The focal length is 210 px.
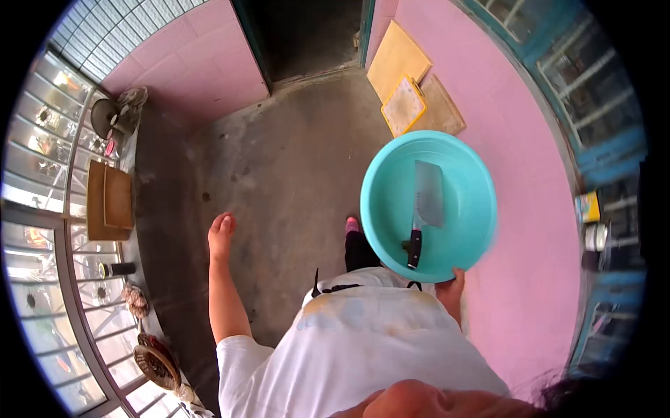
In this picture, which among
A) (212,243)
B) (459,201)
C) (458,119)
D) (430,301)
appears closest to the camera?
(430,301)

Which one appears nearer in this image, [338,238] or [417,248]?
[417,248]

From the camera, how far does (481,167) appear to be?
45.8cm

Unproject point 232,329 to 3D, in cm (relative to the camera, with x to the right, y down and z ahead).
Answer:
(-19.0, 24.1, 34.8)

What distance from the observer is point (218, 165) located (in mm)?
1506

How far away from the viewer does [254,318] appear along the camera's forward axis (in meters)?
1.317

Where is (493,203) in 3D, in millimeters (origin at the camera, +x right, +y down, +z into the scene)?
(454, -18, 454)

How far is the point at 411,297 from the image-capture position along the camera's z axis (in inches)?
12.13

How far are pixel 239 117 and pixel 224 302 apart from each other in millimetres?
1568

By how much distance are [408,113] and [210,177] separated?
4.971 ft

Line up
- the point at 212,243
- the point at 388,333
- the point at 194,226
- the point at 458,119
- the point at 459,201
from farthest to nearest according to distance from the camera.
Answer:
the point at 194,226 → the point at 458,119 → the point at 459,201 → the point at 212,243 → the point at 388,333

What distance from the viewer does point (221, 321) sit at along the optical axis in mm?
356

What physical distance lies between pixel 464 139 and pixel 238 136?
2.007 m

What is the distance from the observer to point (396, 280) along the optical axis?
0.521m

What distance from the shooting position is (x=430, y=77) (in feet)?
2.993

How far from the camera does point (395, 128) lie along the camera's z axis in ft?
4.581

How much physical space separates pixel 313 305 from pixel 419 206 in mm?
382

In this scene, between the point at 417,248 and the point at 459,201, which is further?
the point at 459,201

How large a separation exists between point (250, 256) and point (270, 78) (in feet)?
4.464

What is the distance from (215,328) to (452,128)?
1251 mm

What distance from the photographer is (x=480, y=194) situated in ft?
1.604

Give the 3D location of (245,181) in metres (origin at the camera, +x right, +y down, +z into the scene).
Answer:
(-0.606, -0.208, 1.498)

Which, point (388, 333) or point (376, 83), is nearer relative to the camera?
point (388, 333)
